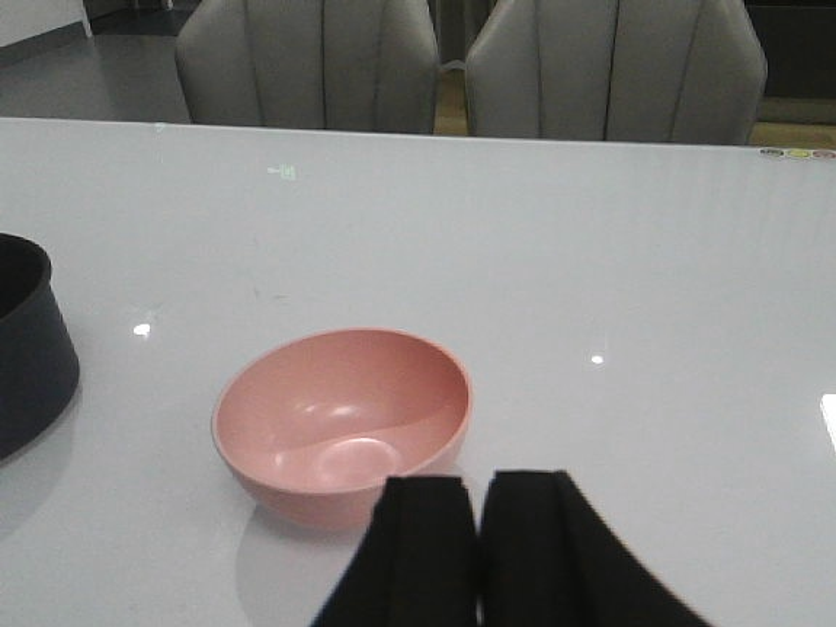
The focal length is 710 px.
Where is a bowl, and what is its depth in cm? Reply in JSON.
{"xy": [340, 410], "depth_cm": 42.5}
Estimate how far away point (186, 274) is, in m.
0.608
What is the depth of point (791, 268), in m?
0.603
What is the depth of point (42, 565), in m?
0.362
